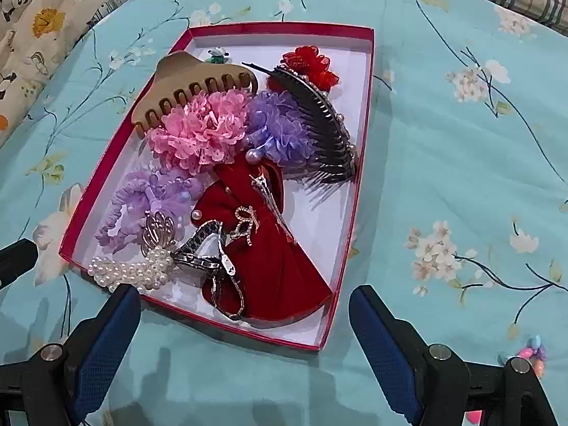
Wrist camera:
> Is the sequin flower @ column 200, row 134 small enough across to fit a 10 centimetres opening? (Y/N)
Y.
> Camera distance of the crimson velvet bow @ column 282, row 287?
Maybe 18.2 centimetres.
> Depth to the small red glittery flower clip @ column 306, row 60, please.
About 25.8 centimetres.
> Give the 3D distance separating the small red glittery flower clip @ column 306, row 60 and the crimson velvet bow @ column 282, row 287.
The distance is about 19.5 centimetres.
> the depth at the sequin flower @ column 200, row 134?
Estimated at 23.2 centimetres.
